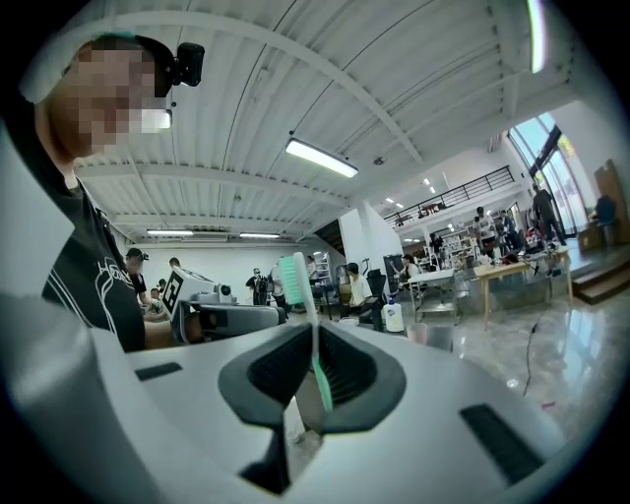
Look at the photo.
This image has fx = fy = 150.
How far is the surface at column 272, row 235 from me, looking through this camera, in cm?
416.5
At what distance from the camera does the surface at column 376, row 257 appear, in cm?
302.9
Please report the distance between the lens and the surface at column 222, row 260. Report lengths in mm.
3967
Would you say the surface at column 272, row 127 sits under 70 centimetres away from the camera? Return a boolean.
false
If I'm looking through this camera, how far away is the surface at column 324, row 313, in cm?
386.5
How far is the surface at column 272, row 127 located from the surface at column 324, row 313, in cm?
407.3
